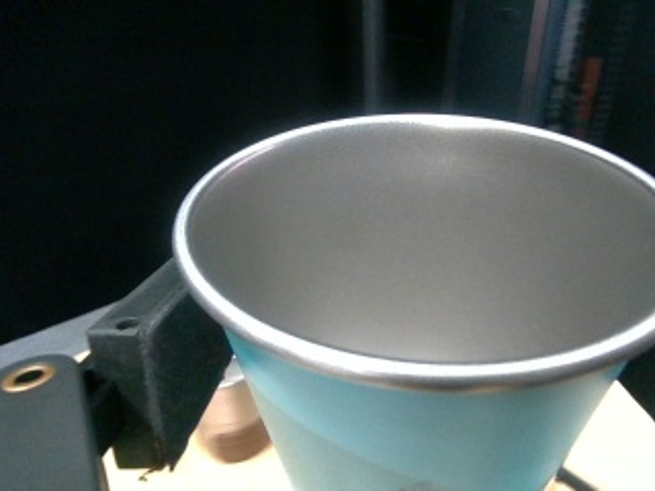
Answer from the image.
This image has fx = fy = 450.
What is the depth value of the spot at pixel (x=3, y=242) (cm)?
62 cm
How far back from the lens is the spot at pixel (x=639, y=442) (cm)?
32 cm
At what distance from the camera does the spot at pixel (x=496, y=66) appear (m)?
0.74 m
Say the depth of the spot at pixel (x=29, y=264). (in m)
0.65 m
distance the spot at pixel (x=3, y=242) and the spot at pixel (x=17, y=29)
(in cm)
26 cm
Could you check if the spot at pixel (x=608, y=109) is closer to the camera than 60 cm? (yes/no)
No
